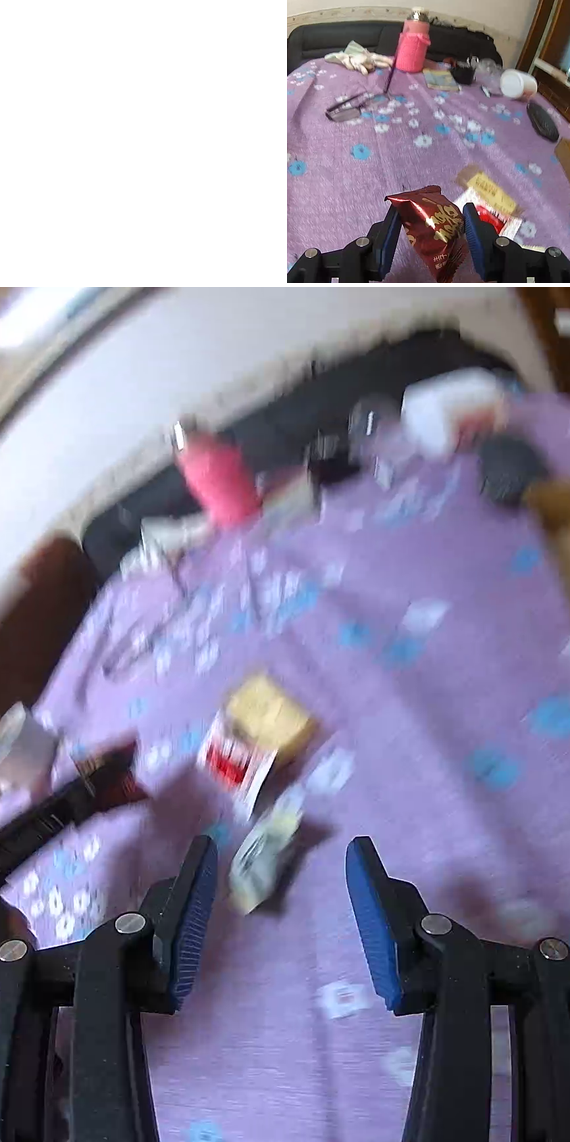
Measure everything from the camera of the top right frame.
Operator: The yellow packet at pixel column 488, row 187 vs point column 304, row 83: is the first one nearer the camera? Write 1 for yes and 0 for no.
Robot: 1
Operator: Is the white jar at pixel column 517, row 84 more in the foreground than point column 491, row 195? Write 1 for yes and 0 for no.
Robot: 0
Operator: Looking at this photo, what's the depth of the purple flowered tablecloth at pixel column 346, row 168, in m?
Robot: 0.190 meters.
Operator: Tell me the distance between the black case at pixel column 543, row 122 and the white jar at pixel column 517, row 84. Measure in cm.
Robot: 15.2 centimeters.
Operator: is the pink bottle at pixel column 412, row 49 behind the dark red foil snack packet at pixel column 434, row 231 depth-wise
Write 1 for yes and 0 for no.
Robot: 1
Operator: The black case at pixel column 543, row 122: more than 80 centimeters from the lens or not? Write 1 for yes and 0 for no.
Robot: 0
